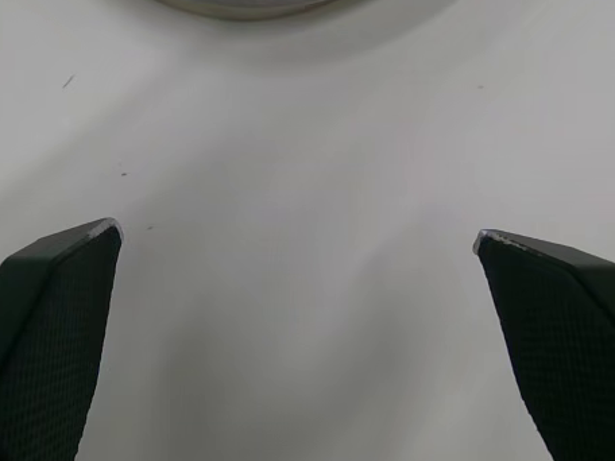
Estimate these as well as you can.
Compare the spot at pixel <289, 430> with the spot at pixel <3, 314>: which one is closer to the camera? spot at pixel <3, 314>
What depth does the camera see the spot at pixel <540, 16> at in millimetres? 168
Give the depth of the spot at pixel <91, 19> relative to the camera. [millimetres] 140
